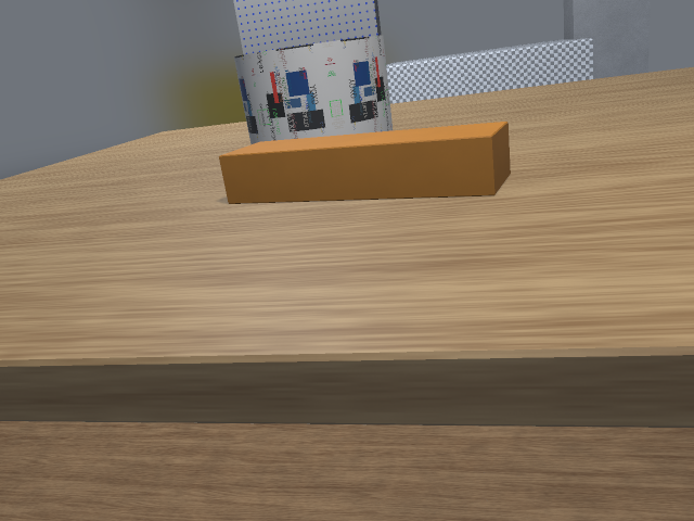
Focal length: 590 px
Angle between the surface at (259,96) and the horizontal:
90 deg
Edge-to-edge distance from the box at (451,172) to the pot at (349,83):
6 cm
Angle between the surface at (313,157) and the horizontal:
90 deg
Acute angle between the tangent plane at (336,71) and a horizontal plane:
90 deg
